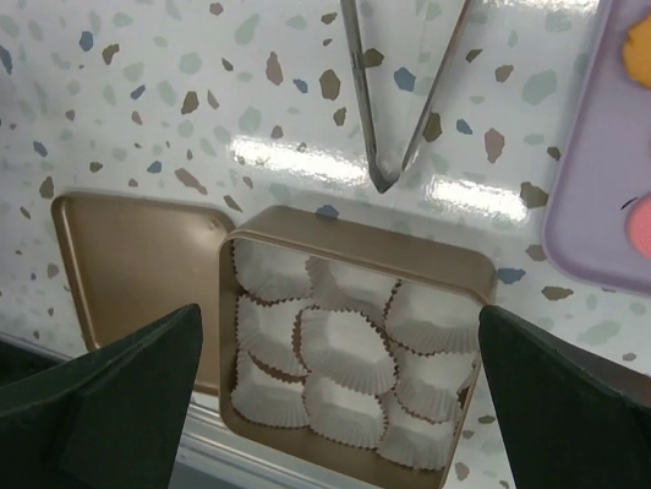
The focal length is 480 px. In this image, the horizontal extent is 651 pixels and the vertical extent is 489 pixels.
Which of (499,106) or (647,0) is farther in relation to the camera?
(499,106)

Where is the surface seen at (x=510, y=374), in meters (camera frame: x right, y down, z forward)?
(0.047, 0.033, 0.119)

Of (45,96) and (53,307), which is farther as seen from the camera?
(53,307)

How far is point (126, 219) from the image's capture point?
16.63 inches

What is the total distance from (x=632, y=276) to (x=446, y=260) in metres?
0.115

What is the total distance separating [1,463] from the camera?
0.207 feet

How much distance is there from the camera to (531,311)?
12.75 inches

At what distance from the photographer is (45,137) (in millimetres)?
420

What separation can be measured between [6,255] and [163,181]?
0.761 feet

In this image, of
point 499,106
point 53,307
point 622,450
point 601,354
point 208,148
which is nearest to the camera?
point 622,450

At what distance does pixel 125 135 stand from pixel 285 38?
0.524ft

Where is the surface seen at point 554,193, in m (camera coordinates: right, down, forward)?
(0.139, -0.031, 0.286)

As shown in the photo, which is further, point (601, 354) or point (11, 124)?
point (11, 124)

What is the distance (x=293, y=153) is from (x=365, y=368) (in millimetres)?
170

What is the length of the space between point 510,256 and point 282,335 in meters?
0.184

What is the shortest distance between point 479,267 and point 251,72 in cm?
20.0

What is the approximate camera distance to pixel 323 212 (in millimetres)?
352

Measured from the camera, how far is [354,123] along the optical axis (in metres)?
0.320

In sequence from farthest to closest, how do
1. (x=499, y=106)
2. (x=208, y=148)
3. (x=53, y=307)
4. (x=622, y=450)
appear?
(x=53, y=307) > (x=208, y=148) > (x=499, y=106) > (x=622, y=450)

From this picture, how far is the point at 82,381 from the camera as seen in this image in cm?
8.6

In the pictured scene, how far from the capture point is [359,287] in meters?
0.338

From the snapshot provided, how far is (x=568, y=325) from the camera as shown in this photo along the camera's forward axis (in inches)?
12.52

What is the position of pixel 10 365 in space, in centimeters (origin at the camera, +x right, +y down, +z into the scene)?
(-35.7, 13.8, 55.1)
